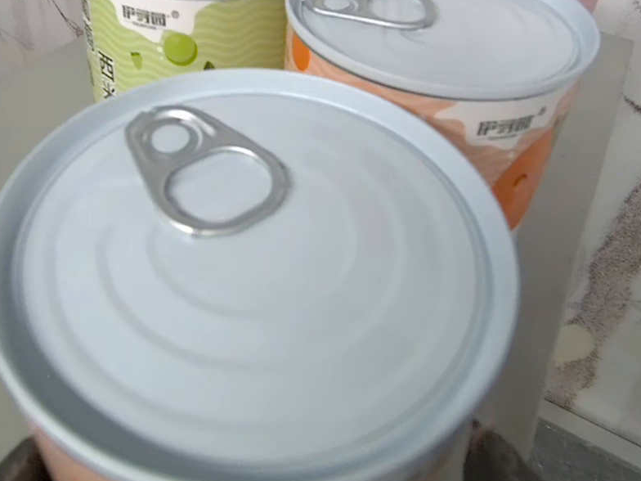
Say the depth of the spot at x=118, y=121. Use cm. about 9.3 centimetres
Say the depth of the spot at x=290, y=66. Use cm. about 13.4 centimetres
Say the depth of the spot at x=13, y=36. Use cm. about 62.7 centimetres
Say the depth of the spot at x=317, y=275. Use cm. about 7.7 centimetres
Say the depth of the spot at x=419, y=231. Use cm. about 8.4 centimetres
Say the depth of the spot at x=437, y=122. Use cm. about 11.7 centimetres
